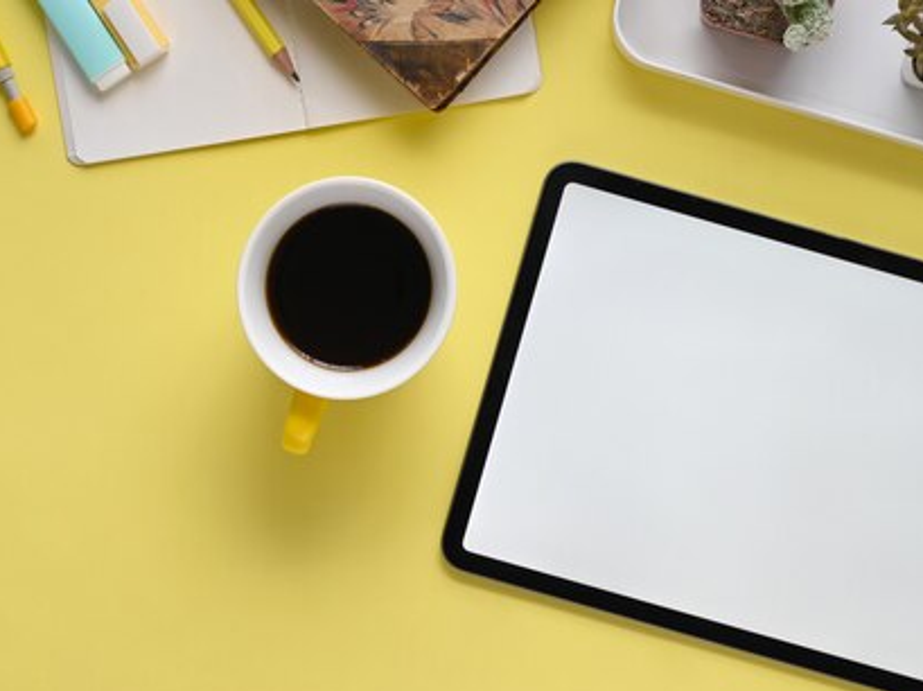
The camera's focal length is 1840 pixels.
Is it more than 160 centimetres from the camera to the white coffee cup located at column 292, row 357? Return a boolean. false
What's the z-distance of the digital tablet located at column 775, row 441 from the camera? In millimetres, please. The digital tablet located at column 775, row 441 sits about 779 millimetres away.
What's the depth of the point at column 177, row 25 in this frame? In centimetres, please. 76.2 centimetres.
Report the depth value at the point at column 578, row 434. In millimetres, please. It's roughly 773 millimetres from the lens.
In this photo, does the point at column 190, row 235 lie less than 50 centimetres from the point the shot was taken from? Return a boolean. false
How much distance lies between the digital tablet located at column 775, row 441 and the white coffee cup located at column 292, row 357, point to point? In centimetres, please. 20.8 centimetres
